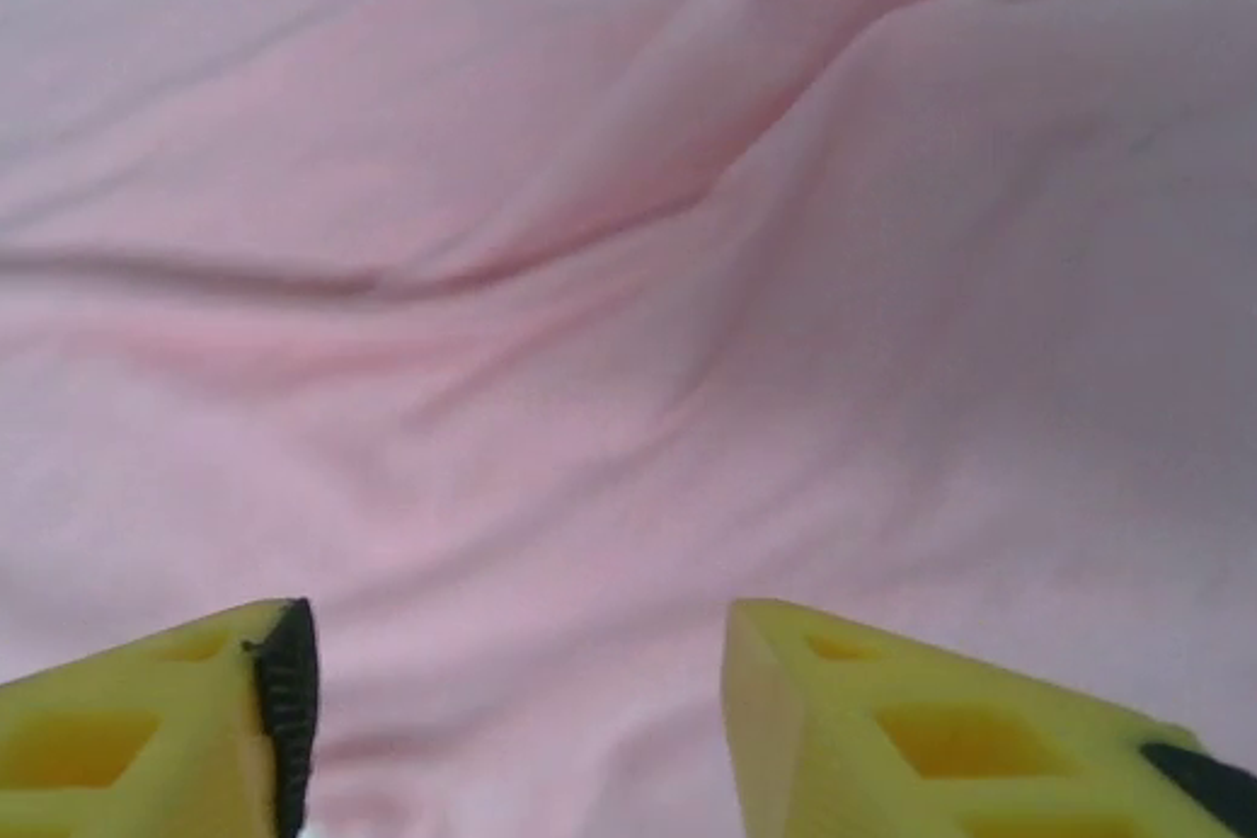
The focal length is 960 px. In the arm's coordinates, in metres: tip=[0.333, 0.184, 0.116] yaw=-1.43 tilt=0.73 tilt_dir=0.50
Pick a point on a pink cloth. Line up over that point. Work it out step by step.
Pink cloth: at (531, 178)
Going straight down, the gripper lands at: (674, 572)
Error right in the image ≈ -0.029 m
Error up in the image ≈ 0.087 m
Image right, in the arm's axes = (cos(yaw), sin(yaw)) = (cos(-1.43), sin(-1.43)) = (0.140, -0.990)
Image up, in the arm's axes = (-sin(yaw), cos(yaw)) = (0.990, 0.140)
Move = error right × image right + error up × image up = -0.029 × (0.140, -0.990) + 0.087 × (0.990, 0.140) = (0.082, 0.041) m
Target = tip + move = (0.333, 0.184) + (0.082, 0.041) = (0.415, 0.225) m
Distance to move = √(0.082² + 0.041²) = 0.092 m
Lined up before the move (within 0.02 m)? 0.092 ≥ 0.02, so no
